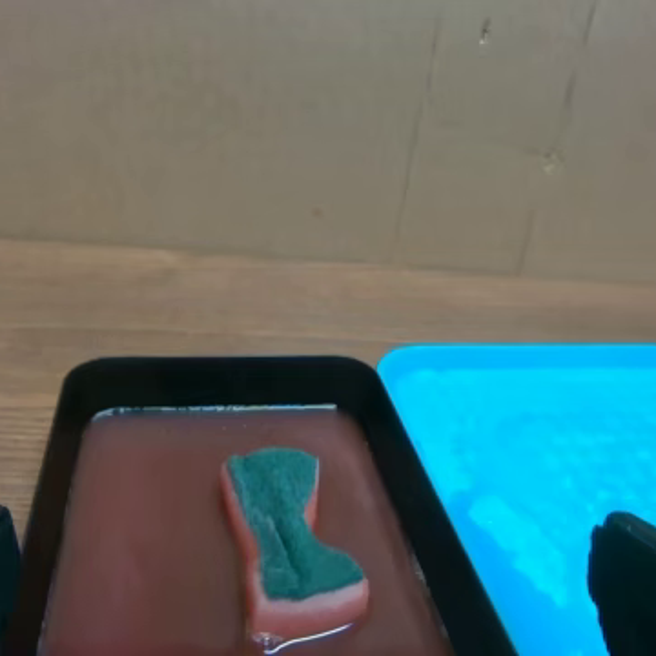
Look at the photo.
Relative to the gripper's current aim, how far over and up or down is the sponge seen at 307,585? Tell me briefly. It needs 0.0 centimetres to the right and 13.6 centimetres down.
how far do I still have to push forward to be even with the sponge seen at 307,585
Tell me briefly. The sponge seen at 307,585: 10.7 centimetres.
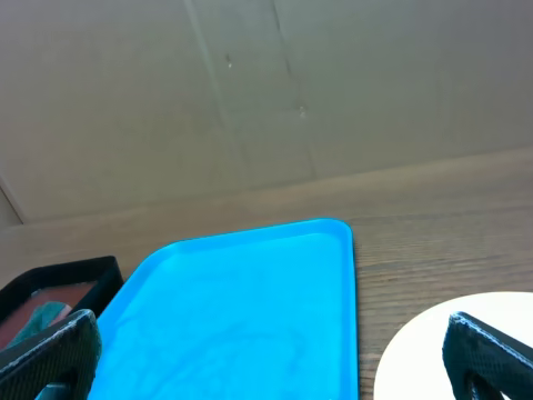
how far do I still have to push forward to be even with the blue plate seen at 227,322
Tell me briefly. The blue plate seen at 227,322: 21.9 centimetres.
